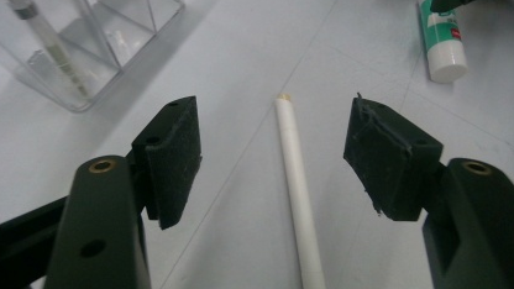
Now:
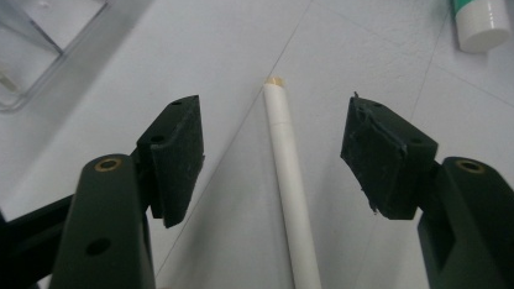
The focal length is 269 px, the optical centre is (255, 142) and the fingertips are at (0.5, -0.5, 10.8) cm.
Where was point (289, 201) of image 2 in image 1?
[296, 201]
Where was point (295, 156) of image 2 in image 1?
[301, 158]
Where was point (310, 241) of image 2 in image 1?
[314, 238]
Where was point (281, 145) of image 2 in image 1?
[289, 147]
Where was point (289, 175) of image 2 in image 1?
[296, 175]
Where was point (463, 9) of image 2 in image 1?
[432, 48]
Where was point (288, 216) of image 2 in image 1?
[295, 216]
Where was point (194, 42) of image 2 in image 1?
[221, 66]
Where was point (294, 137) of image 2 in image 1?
[300, 142]
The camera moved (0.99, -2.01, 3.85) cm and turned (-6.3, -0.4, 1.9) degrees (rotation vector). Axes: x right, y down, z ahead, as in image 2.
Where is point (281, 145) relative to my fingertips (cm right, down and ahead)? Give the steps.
Match in image 1: (289, 147)
Lens distortion: small
Corrected for the turn = (289, 147) rotated by (6.3, 0.4, -1.9) degrees = (291, 116)
Shift in y = 116 − 145 = -29 px
Pixels from centre = 116 − 142 = -26 px
Depth = (focal length × move down − pixels from centre × move ahead) / shift = (269 × (-2.01) − (-26) × 3.85) / (-29) = (-540.69 − (-100.1)) / (-29) = -440.59 / (-29) = 15.2 cm
Right of the camera = (x − centre x) × depth / focal length = (281 − 255) × 15.2 / 269 = 1.5 cm
Down from the camera = (y − centre y) × depth / focal length = (145 − 142) × 15.2 / 269 = 0.2 cm
From the fingertips = (right, down, depth) − fingertips = (1.5, 0.2, 15.2) − (0.5, -0.5, 10.8) = (1.0, 0.7, 4.4) cm
Would closing now pinch that exact spot? no
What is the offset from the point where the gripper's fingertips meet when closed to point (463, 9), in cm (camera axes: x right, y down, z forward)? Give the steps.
Match in image 1: (432, 48)
Lens distortion: small
Corrected for the turn = (432, 48) rotated by (6.3, 0.4, -1.9) degrees = (439, 6)
Shift in x = 439 − 463 = -24 px
Pixels from centre = 439 − 255 = 184 px
Depth = (focal length × move right − pixels from centre × move ahead) / shift = (269 × 0.99 − 184 × 3.85) / (-24) = (266.31 − 708.4) / (-24) = -442.09 / (-24) = 18.4 cm
Right of the camera ≈ 14.4 cm
Down from the camera ≈ -9.2 cm
From the fingertips = (right, down, depth) − fingertips = (14.4, -9.2, 18.4) − (0.5, -0.5, 10.8) = (13.9, -8.7, 7.6) cm
Would closing now pinch that exact spot? no
